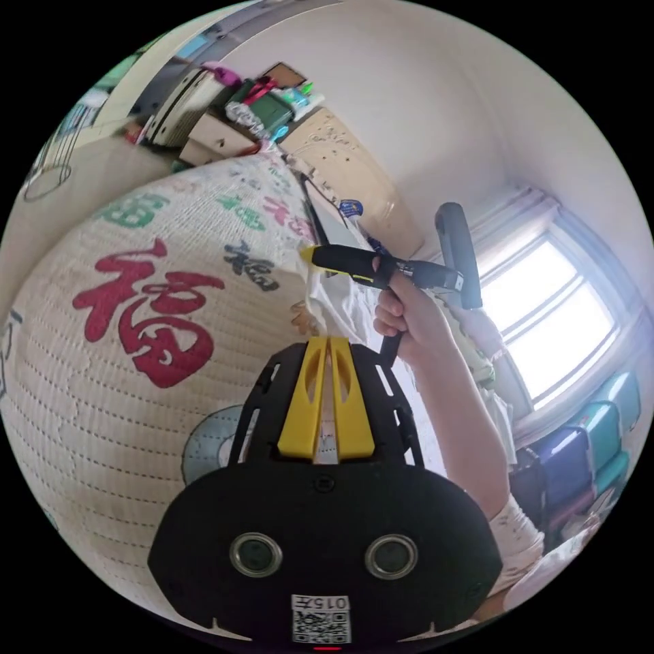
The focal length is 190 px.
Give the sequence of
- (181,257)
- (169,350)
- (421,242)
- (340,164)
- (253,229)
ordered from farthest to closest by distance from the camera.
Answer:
(421,242) > (340,164) > (253,229) > (181,257) > (169,350)

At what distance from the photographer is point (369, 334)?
16.77 inches

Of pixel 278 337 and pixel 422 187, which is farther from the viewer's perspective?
pixel 422 187

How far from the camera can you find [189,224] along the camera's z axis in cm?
20.2

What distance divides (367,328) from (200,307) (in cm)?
34.1

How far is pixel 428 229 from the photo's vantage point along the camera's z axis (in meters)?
2.45

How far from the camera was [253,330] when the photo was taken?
209 mm

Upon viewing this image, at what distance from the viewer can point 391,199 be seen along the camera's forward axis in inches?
81.55

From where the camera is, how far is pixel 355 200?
78.67 inches

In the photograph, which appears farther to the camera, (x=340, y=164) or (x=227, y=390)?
(x=340, y=164)

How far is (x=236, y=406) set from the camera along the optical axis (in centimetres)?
14.9

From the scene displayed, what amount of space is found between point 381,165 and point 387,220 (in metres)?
0.76

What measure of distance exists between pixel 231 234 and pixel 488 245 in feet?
9.35

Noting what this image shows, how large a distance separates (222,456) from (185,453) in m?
0.03

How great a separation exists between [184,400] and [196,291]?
0.11 m

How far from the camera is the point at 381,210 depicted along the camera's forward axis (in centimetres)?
217.5

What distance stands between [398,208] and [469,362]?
2157 millimetres

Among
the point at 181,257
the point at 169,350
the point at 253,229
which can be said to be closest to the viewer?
the point at 169,350

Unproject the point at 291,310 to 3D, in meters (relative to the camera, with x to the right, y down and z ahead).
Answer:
(-0.060, -0.036, 0.285)

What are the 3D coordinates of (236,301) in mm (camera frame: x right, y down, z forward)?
(-113, -39, 211)

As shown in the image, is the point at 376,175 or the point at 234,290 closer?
the point at 234,290

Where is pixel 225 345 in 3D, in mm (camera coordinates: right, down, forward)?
(-104, 11, 171)

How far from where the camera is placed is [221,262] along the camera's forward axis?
22.1cm
